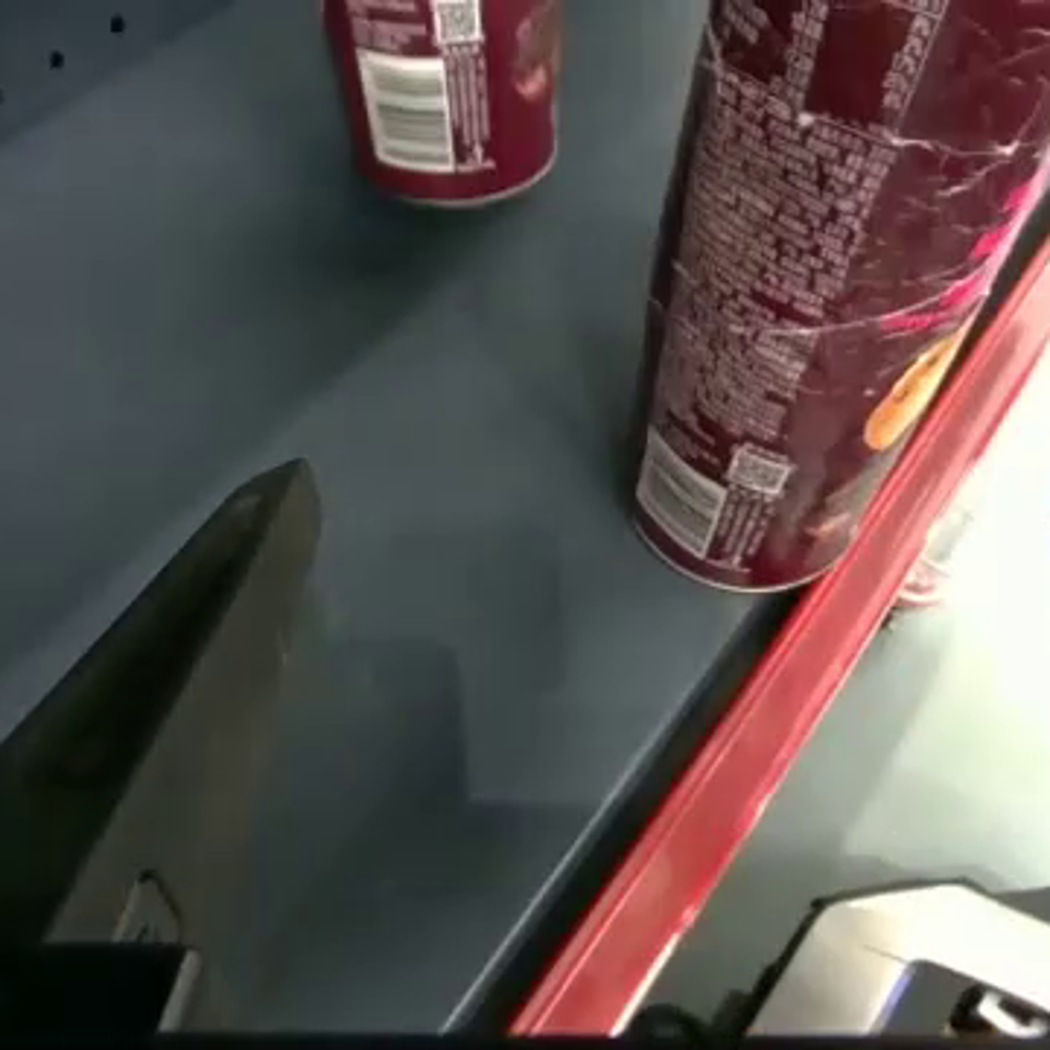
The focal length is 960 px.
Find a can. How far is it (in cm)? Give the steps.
Pixel: (444, 62)
Edge pixels: (345, 103), (555, 103)
Size in pixels = 555 - 345 = 210 px
Actual size ~ 6.1 cm
Depth = focal length * actual size / size in pixels = 960 * 6.1 / 210 = 27.9 cm
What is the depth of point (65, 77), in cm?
32.3
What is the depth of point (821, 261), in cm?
16.5
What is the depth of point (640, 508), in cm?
25.3
